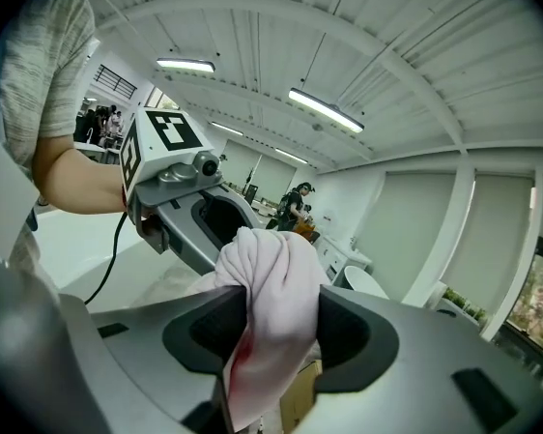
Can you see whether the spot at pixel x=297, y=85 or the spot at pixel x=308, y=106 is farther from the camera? The spot at pixel x=308, y=106.
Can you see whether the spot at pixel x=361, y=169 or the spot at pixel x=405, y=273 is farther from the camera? The spot at pixel x=361, y=169.
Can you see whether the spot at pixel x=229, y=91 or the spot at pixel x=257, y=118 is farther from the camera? The spot at pixel x=257, y=118.
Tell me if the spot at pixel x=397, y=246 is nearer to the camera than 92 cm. Nope.
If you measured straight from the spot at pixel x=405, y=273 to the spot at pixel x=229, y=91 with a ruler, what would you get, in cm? 425 cm.
